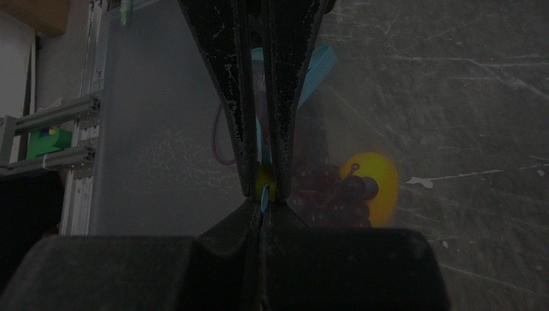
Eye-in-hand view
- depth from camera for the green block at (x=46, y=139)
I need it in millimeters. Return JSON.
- {"result_mm": 678}
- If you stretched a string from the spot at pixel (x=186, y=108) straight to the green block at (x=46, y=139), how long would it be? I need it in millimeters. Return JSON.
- {"result_mm": 407}
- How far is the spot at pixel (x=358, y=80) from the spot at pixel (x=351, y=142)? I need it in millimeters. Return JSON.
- {"result_mm": 102}
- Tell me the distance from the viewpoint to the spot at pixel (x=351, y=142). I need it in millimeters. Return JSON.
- {"result_mm": 428}
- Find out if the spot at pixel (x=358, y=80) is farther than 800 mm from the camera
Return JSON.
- {"result": false}
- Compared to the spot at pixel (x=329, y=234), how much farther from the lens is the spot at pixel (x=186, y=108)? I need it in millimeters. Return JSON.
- {"result_mm": 520}
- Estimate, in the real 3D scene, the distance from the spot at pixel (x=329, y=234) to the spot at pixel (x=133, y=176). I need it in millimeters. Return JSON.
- {"result_mm": 609}
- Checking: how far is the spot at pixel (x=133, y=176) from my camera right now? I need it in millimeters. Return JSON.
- {"result_mm": 562}
